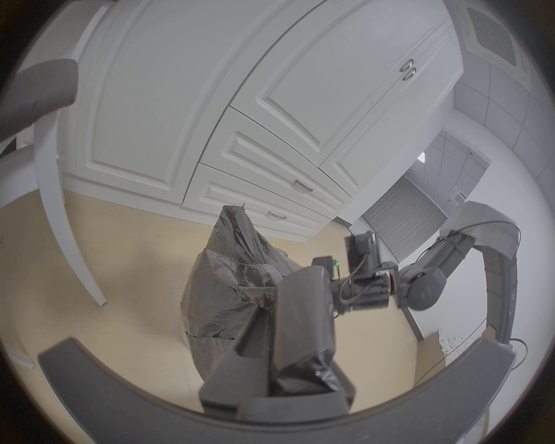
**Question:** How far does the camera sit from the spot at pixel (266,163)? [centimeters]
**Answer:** Its depth is about 48.1 cm.

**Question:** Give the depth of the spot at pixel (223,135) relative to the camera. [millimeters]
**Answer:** Close to 368 mm.

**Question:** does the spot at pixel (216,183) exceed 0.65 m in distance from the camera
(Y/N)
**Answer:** N

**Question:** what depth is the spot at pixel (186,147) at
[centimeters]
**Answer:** 35.2 cm.

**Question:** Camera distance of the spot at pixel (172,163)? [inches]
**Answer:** Somewhere near 14.4 in.

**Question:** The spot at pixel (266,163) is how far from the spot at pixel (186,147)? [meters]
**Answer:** roughly 0.255 m

